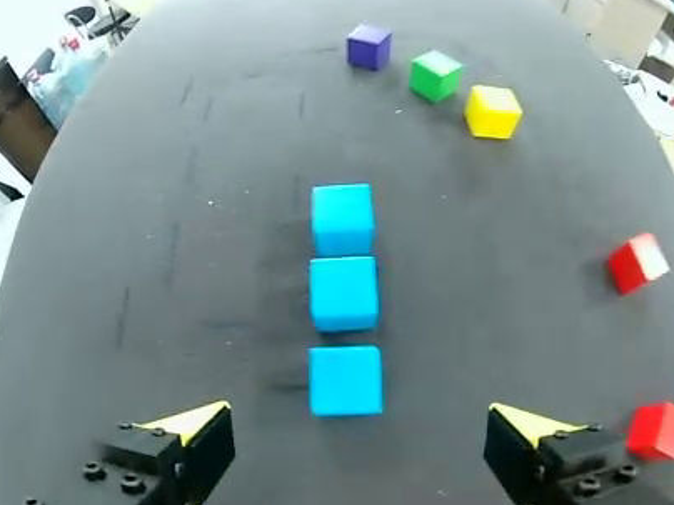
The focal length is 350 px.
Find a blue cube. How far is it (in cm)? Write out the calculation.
Pixel: (347, 372)
Edge pixels: (309, 381), (381, 381)
Apparent size = 381 - 309 = 72 px
True size ≈ 3.2 cm
Distance from the camera = focal length × true size / apparent size = 350 × 3.2 / 72 = 15.6 cm
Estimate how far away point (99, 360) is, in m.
0.18
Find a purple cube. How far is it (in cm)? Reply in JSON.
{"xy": [369, 40], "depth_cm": 25.0}
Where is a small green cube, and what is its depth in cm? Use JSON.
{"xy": [436, 74], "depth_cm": 23.5}
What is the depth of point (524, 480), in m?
0.07
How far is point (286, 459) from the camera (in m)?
0.17
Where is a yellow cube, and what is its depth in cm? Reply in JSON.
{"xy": [492, 110], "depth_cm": 22.0}
